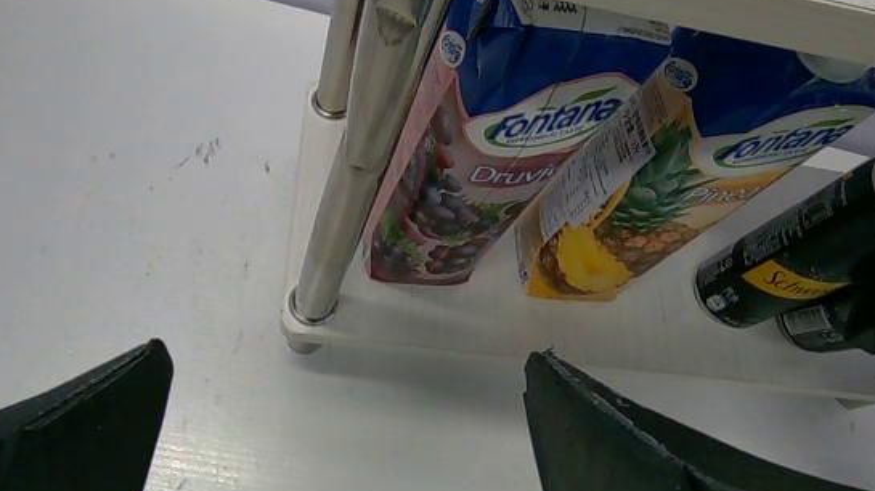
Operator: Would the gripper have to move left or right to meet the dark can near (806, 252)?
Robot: right
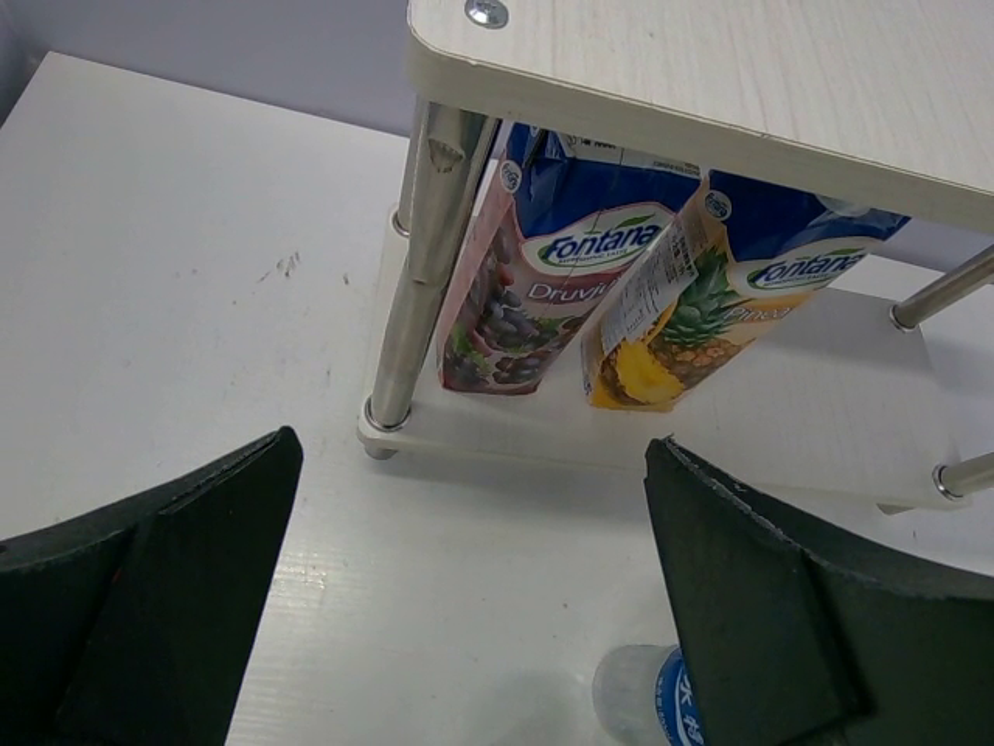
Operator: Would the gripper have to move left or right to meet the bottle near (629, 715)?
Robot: right
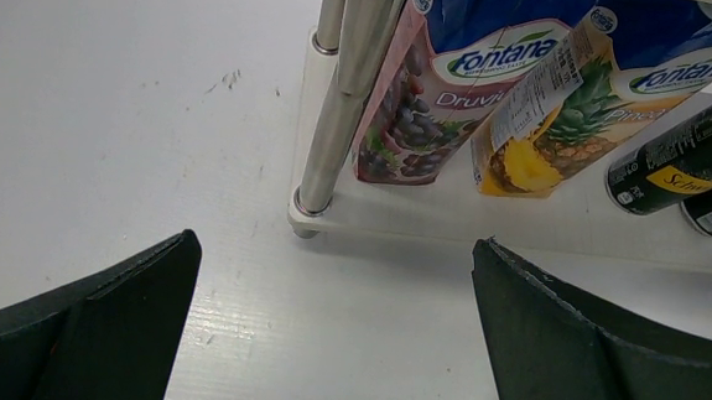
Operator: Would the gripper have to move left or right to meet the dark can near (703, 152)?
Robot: right
